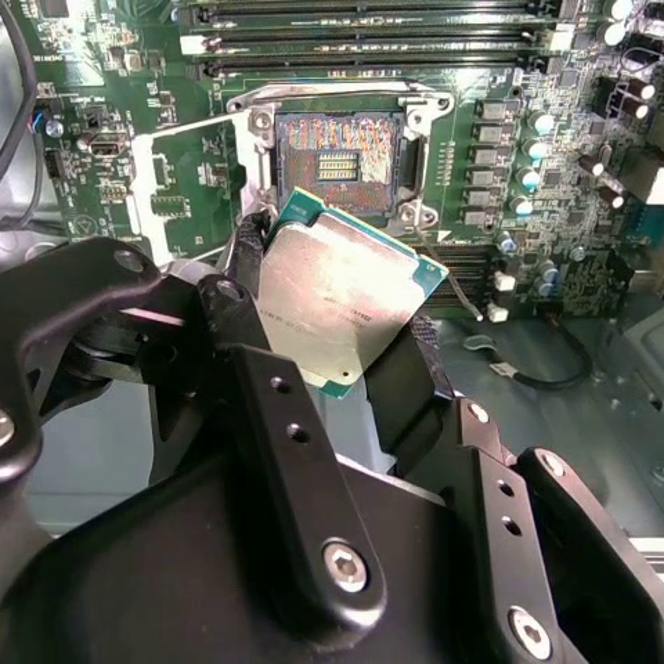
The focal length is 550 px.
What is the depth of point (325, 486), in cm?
7.3
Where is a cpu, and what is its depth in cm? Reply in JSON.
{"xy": [335, 296], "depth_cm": 14.2}
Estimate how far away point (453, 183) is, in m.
0.27
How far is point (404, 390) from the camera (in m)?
0.14
